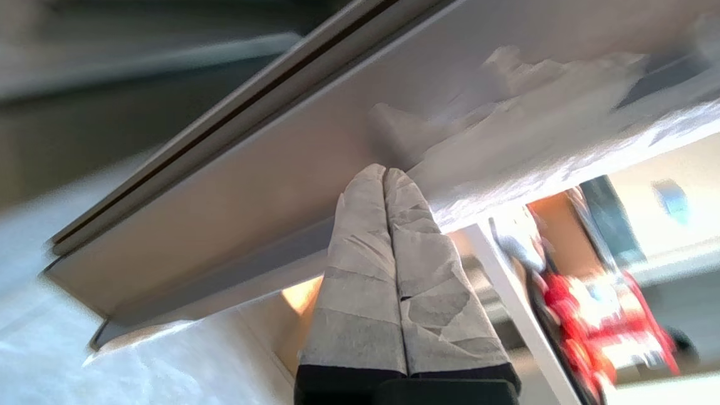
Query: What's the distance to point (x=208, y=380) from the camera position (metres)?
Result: approx. 1.110 metres
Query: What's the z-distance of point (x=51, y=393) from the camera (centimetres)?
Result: approx. 82.5 centimetres
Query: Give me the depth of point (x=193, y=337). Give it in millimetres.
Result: approx. 1126 millimetres
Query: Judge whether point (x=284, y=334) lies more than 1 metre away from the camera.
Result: yes
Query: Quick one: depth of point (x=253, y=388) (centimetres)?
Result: approx. 120.9 centimetres
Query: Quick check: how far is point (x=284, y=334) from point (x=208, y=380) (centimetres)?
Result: approx. 33.5 centimetres
